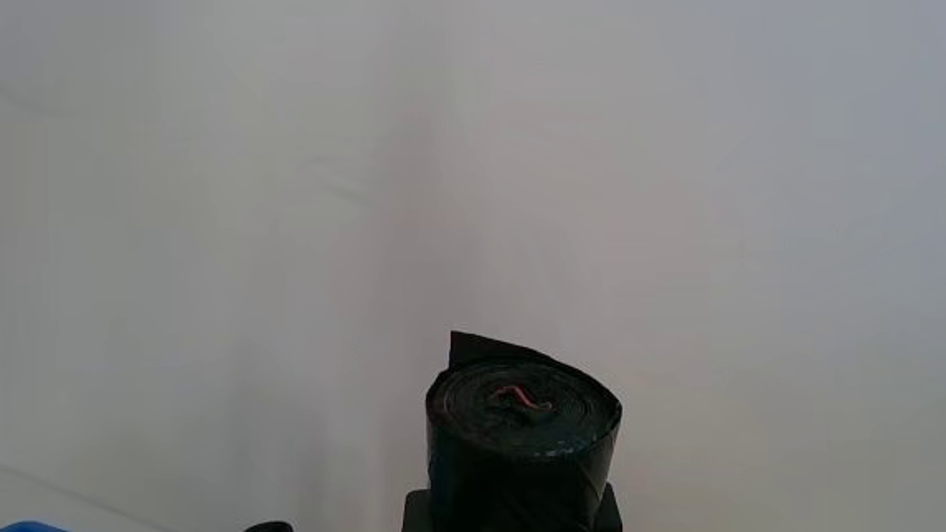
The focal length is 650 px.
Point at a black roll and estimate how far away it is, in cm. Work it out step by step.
Pixel: (520, 423)
Edge pixels: (431, 484), (595, 514)
Apparent size = sqrt((595 - 431)**2 + (514 - 484)**2) = 167 px
Real size ~ 3.7 cm
Depth = focal length * real size / apparent size = 650 * 3.7 / 167 = 14.4 cm
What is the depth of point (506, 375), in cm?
15.4
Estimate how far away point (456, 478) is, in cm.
14.0
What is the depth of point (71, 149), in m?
0.594
